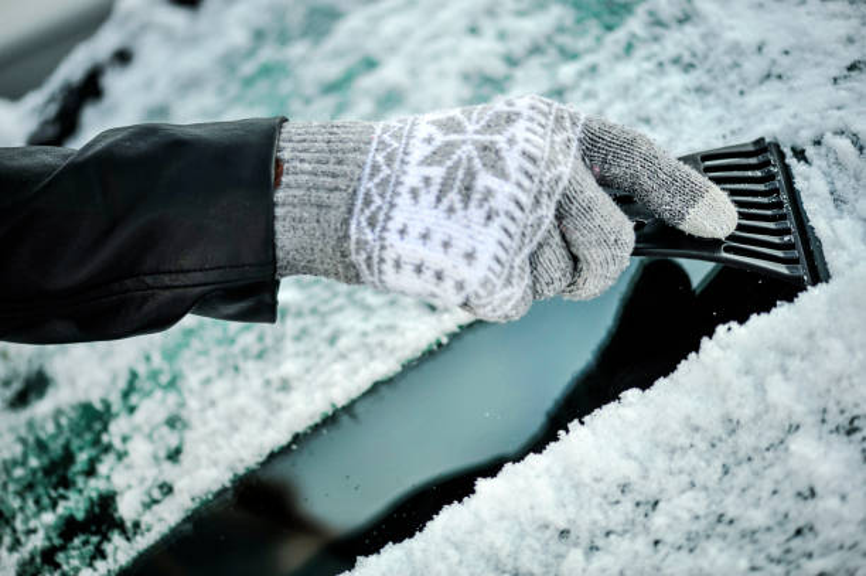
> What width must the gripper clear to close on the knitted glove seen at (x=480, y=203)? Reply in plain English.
Maybe 0.094 metres.
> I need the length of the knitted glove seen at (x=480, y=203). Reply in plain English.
0.205 metres end to end.
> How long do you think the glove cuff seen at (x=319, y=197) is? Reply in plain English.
I'd put the glove cuff seen at (x=319, y=197) at 0.069 metres.
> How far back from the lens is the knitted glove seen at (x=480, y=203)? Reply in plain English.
0.304 metres or so.
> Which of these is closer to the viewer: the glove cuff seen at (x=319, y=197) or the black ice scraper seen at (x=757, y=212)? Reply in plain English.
Should be the glove cuff.
